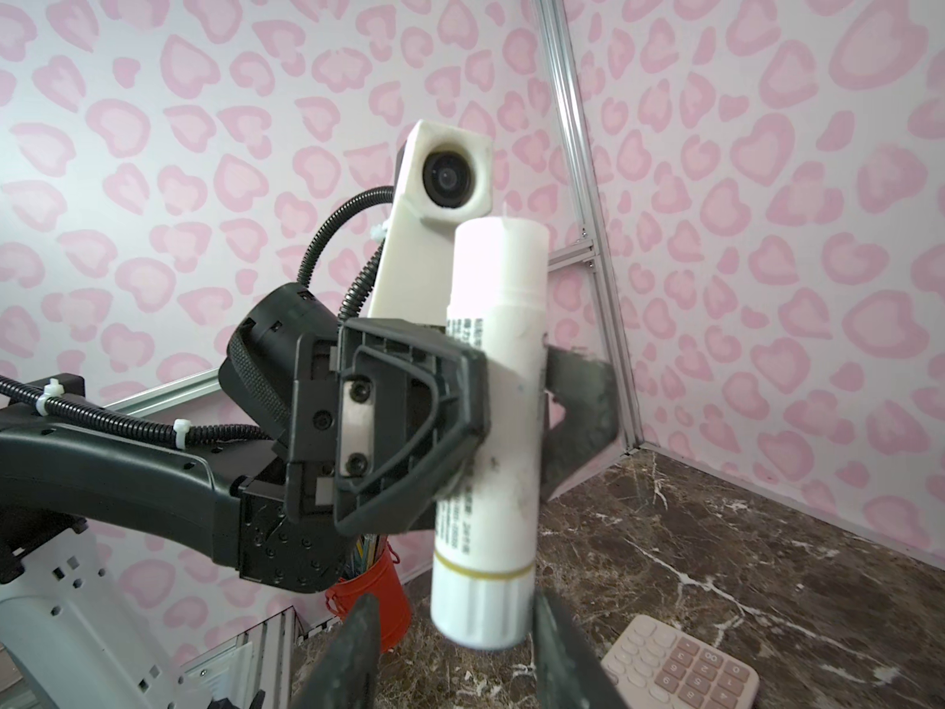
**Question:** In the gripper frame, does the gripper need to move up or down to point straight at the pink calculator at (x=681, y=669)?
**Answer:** Shift down.

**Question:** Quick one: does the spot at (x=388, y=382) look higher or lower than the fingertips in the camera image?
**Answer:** The spot at (x=388, y=382) is higher in the camera image.

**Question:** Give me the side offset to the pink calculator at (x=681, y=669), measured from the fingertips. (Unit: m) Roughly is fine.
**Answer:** 0.23 m to the right, roughly.

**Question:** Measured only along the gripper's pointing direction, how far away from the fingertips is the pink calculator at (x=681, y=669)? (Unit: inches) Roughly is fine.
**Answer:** Looks like 6 in.

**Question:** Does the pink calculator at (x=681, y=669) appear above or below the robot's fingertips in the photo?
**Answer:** In the photo, the pink calculator at (x=681, y=669) is below the robot's fingertips.

